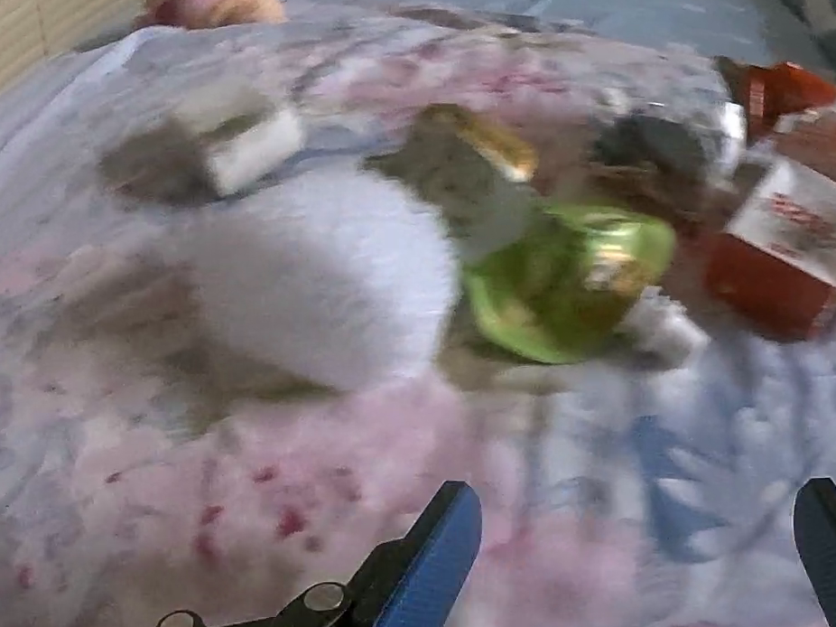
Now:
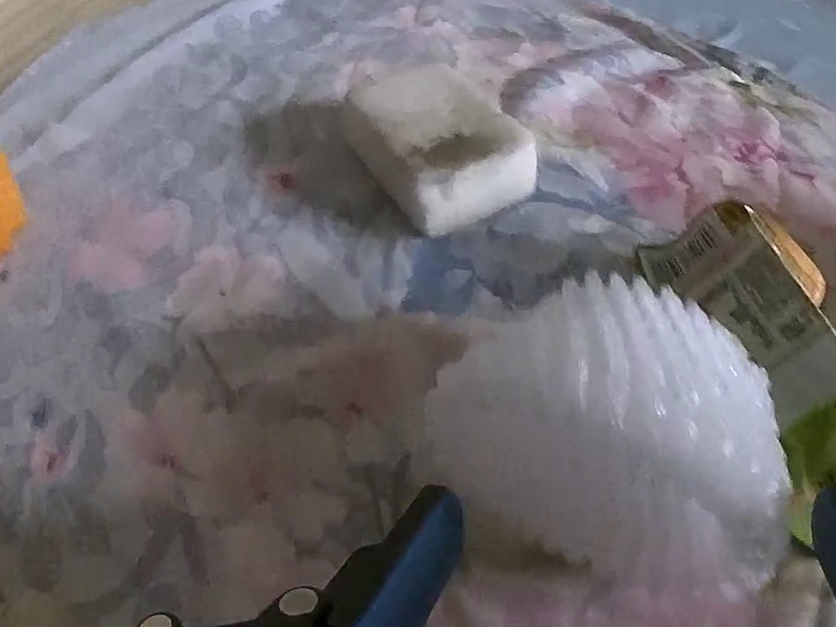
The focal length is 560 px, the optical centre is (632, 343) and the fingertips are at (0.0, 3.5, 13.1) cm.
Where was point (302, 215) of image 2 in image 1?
[140, 208]
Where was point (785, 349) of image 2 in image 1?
[485, 203]
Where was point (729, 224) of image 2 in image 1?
[429, 120]
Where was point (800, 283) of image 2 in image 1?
[486, 149]
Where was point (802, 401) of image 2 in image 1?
[500, 238]
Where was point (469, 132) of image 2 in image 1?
[242, 113]
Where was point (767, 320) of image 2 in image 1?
[467, 184]
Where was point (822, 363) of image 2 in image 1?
[507, 203]
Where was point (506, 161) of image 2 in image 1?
[270, 126]
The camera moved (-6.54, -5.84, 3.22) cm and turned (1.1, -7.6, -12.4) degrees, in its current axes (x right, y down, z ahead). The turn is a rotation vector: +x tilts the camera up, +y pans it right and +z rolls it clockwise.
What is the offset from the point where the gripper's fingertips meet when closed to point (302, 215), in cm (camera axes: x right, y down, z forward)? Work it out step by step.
Match in image 1: (140, 208)
Lens distortion: too large to triangulate
Depth ~ 18.0 cm
Right of the camera ~ -12.4 cm
Down from the camera ~ -4.8 cm
Offset = (right, down, depth) - fingertips = (-12.4, -4.8, 18.0) - (0.0, 3.5, 13.1) = (-12.4, -8.3, 4.9) cm
Between the fingers? no
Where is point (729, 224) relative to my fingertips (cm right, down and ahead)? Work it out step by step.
Match in image 1: (429, 120)
Lens distortion: too large to triangulate
Depth ~ 17.8 cm
Right of the camera = (x - centre x) * depth / focal length = (729 - 632) * 17.8 / 560 = 3.1 cm
Down from the camera = (y - centre y) * depth / focal length = (224 - 343) * 17.8 / 560 = -3.8 cm
Offset = (right, down, depth) - fingertips = (3.1, -3.8, 17.8) - (0.0, 3.5, 13.1) = (3.1, -7.3, 4.7) cm
Between the fingers? no
